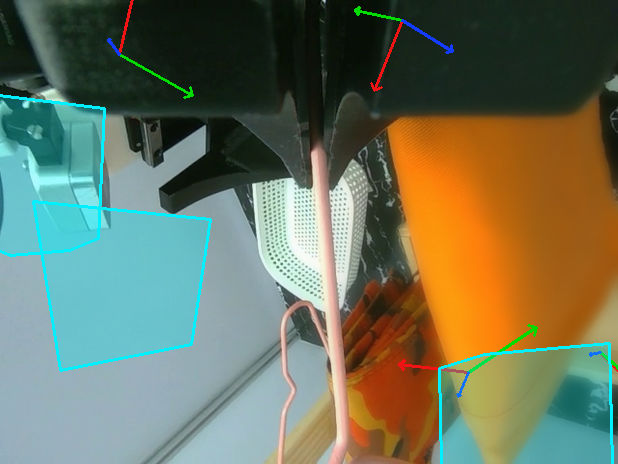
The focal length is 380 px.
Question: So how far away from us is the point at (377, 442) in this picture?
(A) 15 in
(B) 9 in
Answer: A

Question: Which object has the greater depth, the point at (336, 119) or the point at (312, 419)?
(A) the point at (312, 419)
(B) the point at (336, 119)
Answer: A

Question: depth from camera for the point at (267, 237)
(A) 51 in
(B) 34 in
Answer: B

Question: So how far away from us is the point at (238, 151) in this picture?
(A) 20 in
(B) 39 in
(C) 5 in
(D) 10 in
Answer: D

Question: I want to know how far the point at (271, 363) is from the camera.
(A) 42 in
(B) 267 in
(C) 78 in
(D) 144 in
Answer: A

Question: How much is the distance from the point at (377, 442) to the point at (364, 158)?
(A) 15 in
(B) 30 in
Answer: A

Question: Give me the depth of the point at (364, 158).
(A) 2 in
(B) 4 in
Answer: B

